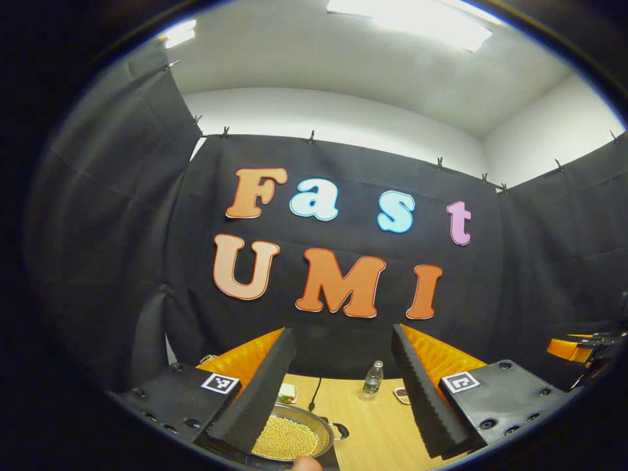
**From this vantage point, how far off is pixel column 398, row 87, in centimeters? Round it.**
112

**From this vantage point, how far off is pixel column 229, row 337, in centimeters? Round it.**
82

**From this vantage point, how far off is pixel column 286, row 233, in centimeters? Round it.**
92

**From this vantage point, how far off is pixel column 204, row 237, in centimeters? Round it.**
93

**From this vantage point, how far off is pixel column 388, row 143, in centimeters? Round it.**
122

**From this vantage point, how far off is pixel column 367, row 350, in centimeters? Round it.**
82

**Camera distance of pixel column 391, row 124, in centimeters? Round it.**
127

